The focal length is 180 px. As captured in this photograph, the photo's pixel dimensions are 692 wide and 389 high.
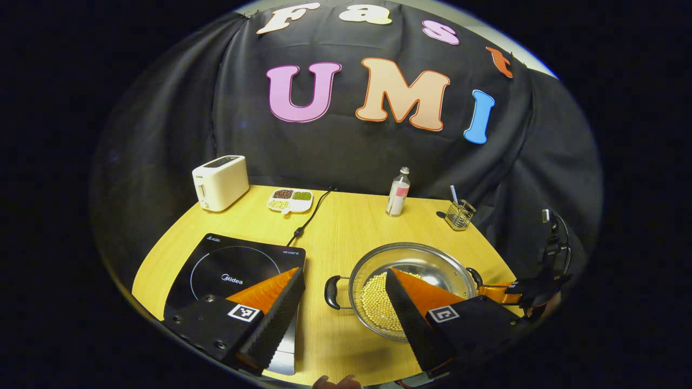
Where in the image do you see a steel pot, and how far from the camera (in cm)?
(432, 262), 32.6 cm

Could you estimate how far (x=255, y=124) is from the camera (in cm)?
62.2

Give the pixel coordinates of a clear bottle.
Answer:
(398,192)

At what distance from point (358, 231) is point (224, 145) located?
28.80 inches

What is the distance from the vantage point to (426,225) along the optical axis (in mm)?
537

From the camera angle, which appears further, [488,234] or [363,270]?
[488,234]

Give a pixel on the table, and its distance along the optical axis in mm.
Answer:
(351,227), 513 mm

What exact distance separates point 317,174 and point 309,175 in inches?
1.42

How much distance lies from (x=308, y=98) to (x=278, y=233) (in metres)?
0.557

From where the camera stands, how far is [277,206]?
55.1 centimetres

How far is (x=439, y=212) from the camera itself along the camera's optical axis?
621 millimetres

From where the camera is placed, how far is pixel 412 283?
11.5 cm

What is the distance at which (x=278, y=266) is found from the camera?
0.943 feet

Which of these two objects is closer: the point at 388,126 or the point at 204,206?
the point at 204,206

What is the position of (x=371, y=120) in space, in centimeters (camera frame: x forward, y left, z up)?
(57.3, -9.7, 32.6)

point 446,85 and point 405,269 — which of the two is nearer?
point 405,269

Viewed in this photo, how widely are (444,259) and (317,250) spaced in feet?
0.992

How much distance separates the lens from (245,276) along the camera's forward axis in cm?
24.8

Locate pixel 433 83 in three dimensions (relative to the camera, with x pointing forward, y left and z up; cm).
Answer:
(44.8, -33.1, 49.0)

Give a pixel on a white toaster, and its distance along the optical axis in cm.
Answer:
(221,182), 46.7 cm

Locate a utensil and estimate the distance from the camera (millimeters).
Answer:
(459, 213), 494 millimeters

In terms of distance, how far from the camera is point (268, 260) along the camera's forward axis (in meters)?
0.297

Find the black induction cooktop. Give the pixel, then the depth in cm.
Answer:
(232, 267), 25.8 cm
